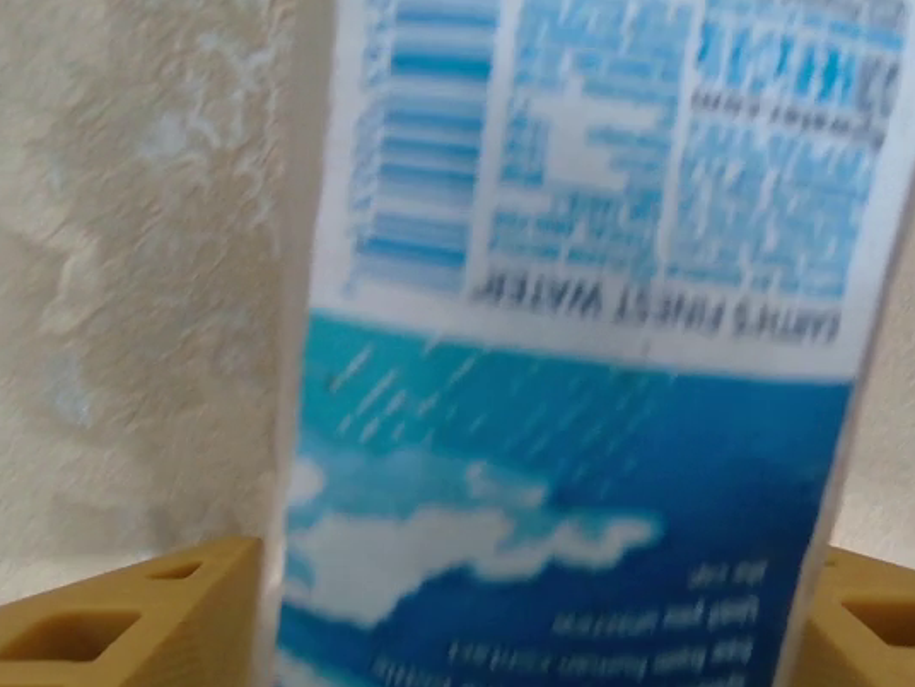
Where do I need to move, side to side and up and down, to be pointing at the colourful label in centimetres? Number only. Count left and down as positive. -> [-1.0, -6.2]
